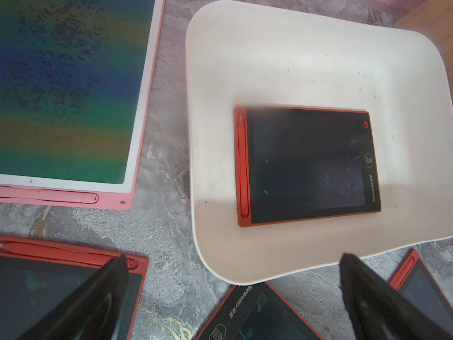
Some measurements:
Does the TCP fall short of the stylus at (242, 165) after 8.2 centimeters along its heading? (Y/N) Y
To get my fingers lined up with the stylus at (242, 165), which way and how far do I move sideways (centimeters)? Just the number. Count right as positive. 1.1
